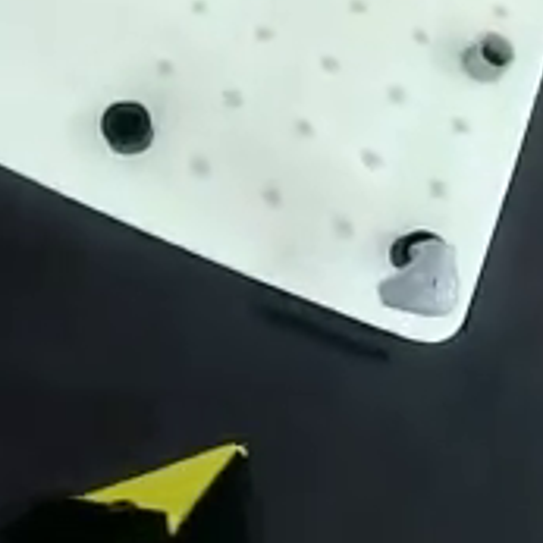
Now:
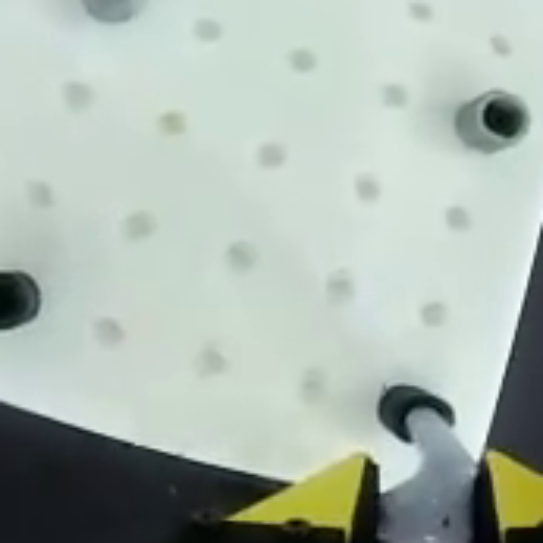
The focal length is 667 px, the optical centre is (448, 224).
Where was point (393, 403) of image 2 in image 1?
[402, 243]
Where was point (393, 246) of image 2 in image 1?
[412, 136]
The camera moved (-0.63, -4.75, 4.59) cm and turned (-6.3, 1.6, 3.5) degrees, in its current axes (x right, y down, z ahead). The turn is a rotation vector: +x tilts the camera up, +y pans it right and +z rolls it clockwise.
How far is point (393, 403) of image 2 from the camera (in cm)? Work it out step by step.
In image 1: (402, 243)
Lens distortion: small
Without the rotation = (402, 243) rotated by (6.3, -1.6, -3.5) degrees = (382, 173)
Shift in y = 173 - 403 = -230 px
Pixels from centre = 173 - 224 = -51 px
Depth = (focal length · move down - pixels from centre · move ahead) / shift = (667 · (-4.75) - (-51) · 4.59) / (-230) = (-3168.25 - (-234.09)) / (-230) = -2934.16 / (-230) = 12.8 cm
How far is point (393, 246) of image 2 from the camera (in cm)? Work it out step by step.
In image 1: (412, 136)
Lens distortion: small
Without the rotation = (412, 136) rotated by (6.3, -1.6, -3.5) degrees = (385, 63)
Shift in y = 63 - 246 = -183 px
Pixels from centre = 63 - 224 = -161 px
Depth = (focal length · move down - pixels from centre · move ahead) / shift = (667 · (-4.75) - (-161) · 4.59) / (-183) = (-3168.25 - (-738.99)) / (-183) = -2429.26 / (-183) = 13.3 cm
